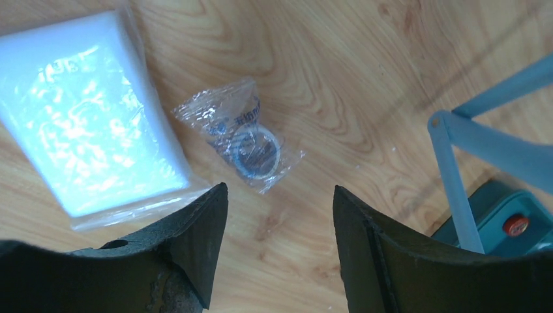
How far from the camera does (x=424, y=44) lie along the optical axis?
193 mm

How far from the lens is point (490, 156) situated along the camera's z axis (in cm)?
15.2

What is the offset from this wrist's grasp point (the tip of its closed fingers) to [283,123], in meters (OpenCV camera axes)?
(0.003, -0.042, 0.042)

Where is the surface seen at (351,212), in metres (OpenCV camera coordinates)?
(0.027, 0.020, 0.109)

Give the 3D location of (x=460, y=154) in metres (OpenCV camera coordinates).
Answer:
(0.158, -0.004, 0.247)

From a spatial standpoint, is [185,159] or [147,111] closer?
[147,111]

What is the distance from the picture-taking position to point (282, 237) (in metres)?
0.236

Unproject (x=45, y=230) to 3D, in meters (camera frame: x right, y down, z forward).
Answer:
(-0.153, 0.046, 0.181)

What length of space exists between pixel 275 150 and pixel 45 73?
0.404ft

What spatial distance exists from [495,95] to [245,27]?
0.492 feet

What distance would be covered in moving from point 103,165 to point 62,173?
0.064 feet

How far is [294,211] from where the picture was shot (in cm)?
22.7

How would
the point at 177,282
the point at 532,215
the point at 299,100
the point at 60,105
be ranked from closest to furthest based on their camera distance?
the point at 177,282
the point at 60,105
the point at 299,100
the point at 532,215

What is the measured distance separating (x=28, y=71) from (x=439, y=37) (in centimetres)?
23.7

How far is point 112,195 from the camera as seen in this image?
16.0cm

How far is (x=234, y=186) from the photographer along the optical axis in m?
0.202

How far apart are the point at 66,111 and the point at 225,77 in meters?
0.082

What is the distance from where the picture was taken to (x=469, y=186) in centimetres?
26.9

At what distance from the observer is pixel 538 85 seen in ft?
0.486

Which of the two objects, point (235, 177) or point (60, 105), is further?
point (235, 177)

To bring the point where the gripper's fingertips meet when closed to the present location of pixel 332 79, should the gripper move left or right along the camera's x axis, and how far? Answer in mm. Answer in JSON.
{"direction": "right", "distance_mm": 35}

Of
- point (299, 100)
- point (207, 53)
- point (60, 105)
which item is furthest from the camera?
point (299, 100)

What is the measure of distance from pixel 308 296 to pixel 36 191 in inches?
9.36

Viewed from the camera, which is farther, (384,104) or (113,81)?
(384,104)

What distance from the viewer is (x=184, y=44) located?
0.155 m

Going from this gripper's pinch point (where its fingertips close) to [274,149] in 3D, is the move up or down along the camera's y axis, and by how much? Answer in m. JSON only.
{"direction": "up", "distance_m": 0.024}

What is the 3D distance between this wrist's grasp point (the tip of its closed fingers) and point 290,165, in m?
0.060
